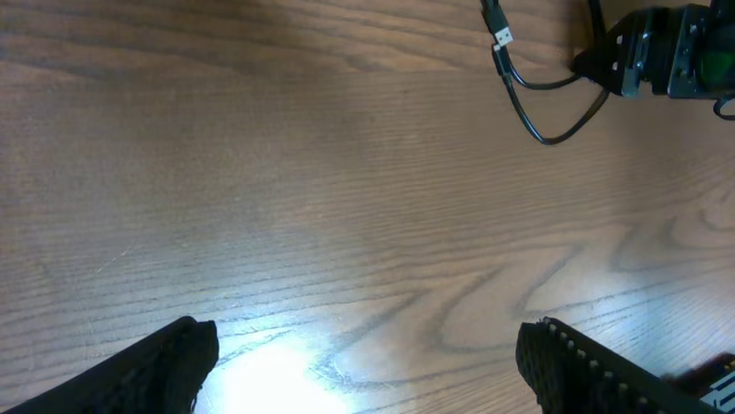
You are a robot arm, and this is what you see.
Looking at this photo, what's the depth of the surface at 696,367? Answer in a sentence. The camera's distance to the surface at 696,367 comes out to 18.5 in.
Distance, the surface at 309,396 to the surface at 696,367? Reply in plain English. Straight-line distance, the surface at 309,396 to the surface at 696,367: 19.9 in.
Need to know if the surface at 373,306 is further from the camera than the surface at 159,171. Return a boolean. True
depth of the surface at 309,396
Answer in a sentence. The surface at 309,396 has a depth from the camera of 10.9 in.
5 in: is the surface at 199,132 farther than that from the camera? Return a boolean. True
